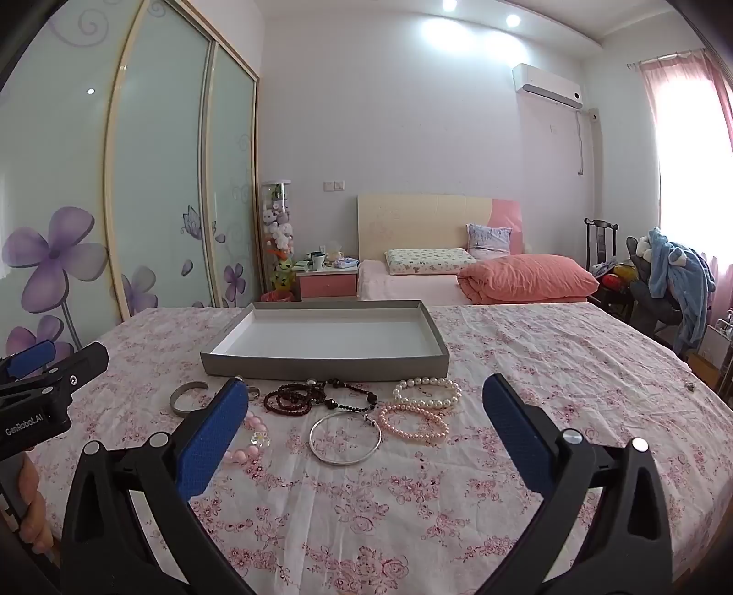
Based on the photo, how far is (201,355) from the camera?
337 mm

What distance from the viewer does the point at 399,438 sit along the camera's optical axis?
25.2 centimetres

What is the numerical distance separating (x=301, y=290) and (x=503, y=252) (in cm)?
170.8

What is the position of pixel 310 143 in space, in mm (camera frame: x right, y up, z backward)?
(-480, 1363, -2154)

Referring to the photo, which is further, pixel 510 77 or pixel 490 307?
pixel 510 77

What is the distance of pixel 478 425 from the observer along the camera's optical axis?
25.7 cm

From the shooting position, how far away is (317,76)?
1.94m

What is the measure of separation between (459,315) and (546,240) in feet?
8.49

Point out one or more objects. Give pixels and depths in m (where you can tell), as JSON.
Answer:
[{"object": "empty gray tray", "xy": [321, 366], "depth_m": 0.335}, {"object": "dark bead strand", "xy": [316, 396]}, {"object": "thin silver bangle", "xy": [345, 438]}, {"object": "floral tablecloth", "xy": [527, 348], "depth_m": 0.399}, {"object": "white pearl bracelet", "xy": [429, 392]}]

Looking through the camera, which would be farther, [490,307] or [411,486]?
[490,307]

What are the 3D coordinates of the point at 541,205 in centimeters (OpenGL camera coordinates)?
(176.3, 94.1, -231.4)

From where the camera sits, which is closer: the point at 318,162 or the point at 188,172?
the point at 188,172

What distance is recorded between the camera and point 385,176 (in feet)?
7.41

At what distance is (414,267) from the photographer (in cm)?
195.7

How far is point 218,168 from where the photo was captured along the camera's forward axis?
1579 millimetres

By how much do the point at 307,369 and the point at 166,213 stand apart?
4.411 ft

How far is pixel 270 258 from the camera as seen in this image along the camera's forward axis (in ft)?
7.77

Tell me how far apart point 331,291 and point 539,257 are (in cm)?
149.9
